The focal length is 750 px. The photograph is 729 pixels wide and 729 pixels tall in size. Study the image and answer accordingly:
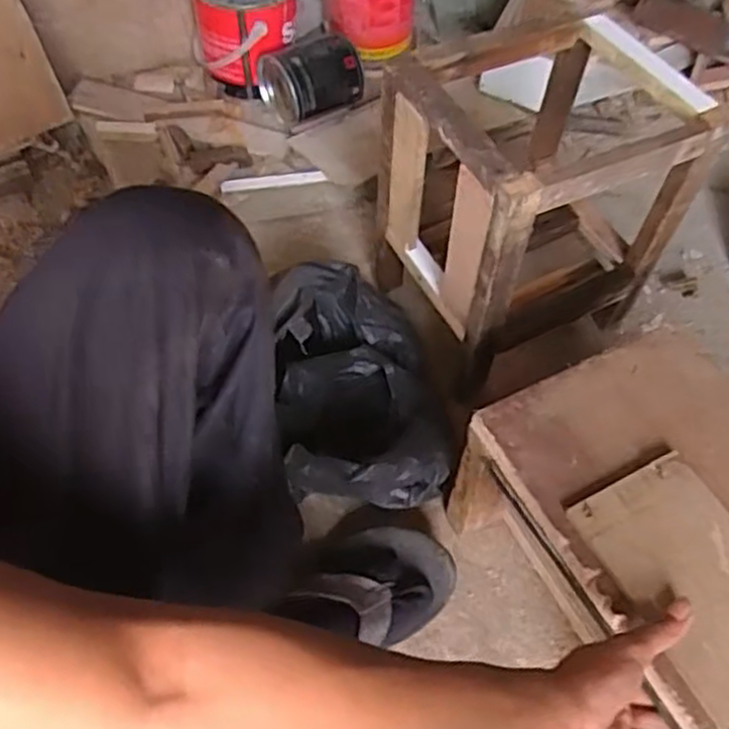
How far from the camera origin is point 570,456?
23.71 inches

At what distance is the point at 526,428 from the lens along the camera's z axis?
0.619 m

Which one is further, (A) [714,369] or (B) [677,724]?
(A) [714,369]

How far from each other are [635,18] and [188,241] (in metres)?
1.176

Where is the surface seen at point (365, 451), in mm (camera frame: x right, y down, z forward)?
(2, 84, 756)

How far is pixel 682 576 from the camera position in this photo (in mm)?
540

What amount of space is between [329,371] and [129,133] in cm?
56.0

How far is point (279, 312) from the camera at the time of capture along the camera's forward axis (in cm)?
79.9

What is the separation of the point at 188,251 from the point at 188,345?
0.053 m

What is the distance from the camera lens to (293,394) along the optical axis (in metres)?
0.789

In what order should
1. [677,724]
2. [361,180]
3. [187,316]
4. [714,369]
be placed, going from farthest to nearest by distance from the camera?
1. [361,180]
2. [714,369]
3. [677,724]
4. [187,316]

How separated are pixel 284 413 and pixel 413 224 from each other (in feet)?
0.819

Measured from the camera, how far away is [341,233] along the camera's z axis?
1041mm

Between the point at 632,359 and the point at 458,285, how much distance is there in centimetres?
20.0

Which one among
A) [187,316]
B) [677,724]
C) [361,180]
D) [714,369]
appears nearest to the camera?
[187,316]

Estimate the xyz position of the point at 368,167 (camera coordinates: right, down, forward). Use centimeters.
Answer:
(0.7, -28.4, 106.5)

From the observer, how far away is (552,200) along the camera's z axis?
63.0cm

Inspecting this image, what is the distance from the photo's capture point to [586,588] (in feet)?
1.820

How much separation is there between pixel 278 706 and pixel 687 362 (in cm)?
47.0

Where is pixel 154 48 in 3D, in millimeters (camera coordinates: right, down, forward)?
(-334, -508, 1202)

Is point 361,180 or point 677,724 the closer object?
point 677,724

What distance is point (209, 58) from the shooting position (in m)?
1.171
